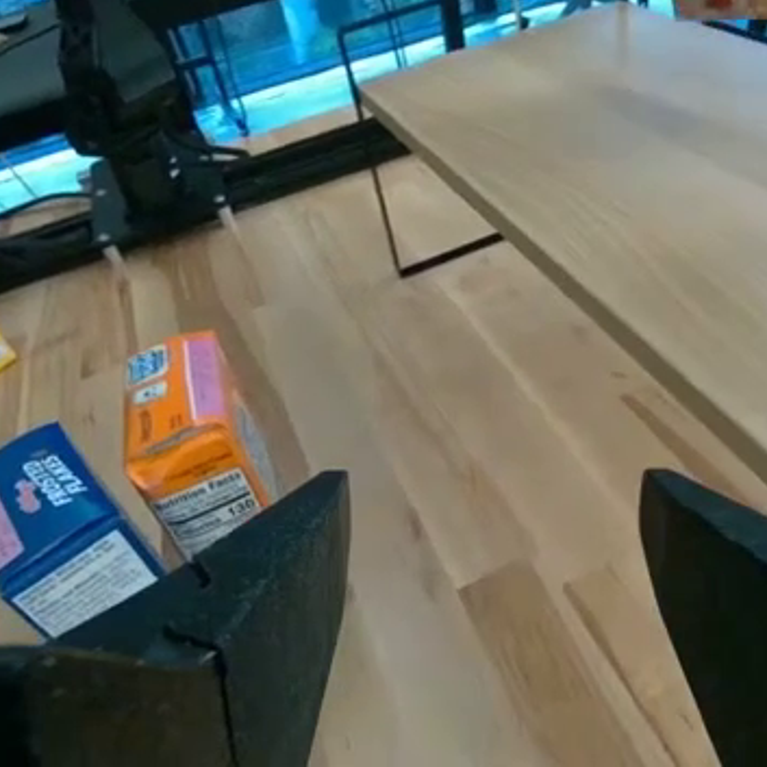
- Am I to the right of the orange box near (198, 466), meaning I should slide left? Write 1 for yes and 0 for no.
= 1
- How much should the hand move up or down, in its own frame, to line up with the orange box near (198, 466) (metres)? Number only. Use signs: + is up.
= -0.068
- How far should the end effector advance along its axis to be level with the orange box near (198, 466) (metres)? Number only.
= 0.138
